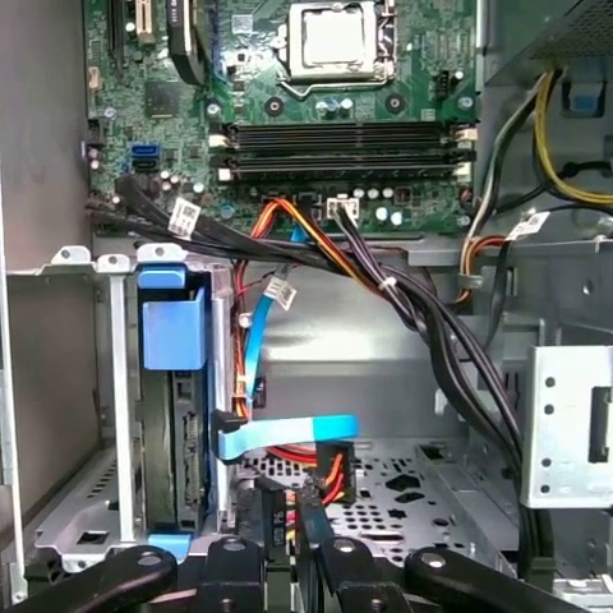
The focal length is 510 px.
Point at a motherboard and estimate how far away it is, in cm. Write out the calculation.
Position in the image: (233, 105)
Edges: (88, 118), (476, 118)
Span in the image = 476 − 88 = 388 px
True span ≈ 24.3 cm
Distance from the camera = focal length × true span / span in the image = 510 × 24.3 / 388 = 31.9 cm
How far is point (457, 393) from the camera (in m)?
0.224
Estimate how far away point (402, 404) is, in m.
0.349
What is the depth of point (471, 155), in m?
0.296
